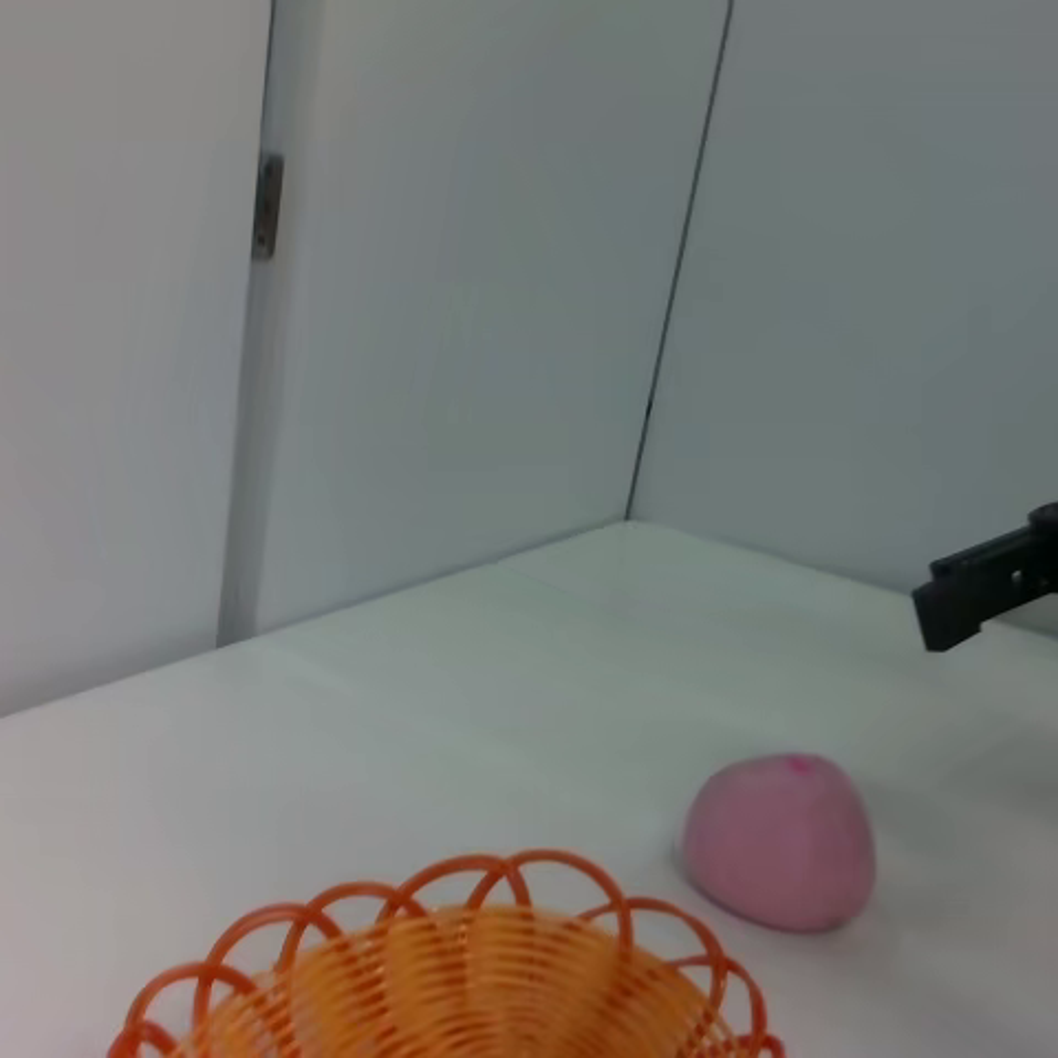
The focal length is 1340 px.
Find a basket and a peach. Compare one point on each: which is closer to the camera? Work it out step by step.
Basket: pixel (457, 979), depth ≈ 36.3 cm
Peach: pixel (783, 838), depth ≈ 43.9 cm
Depths: 36.3 < 43.9
Closer to the camera: basket
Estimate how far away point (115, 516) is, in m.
0.55
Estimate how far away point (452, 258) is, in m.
0.69
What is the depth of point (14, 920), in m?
0.40
